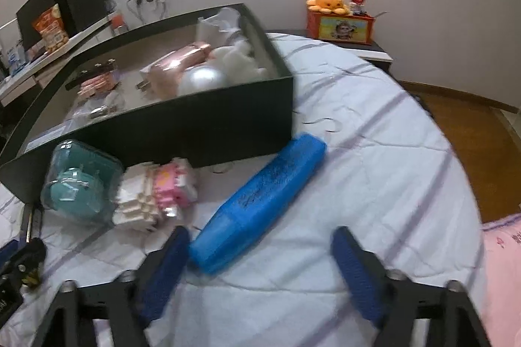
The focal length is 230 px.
Input: Any idea how wide the blue marker is? Measure in cm. Tell me briefly.
Output: Measured across, the blue marker comes to 2.5 cm.
Input: Let me know the depth of the blue marker. Measure in cm. Tell me briefly.
Output: The blue marker sits 11.0 cm from the camera.
Input: Depth reading at the dark box at column 242, row 121? Measure in cm. Use a full sentence.
Output: The distance between the camera and the dark box at column 242, row 121 comes out to 12.8 cm.
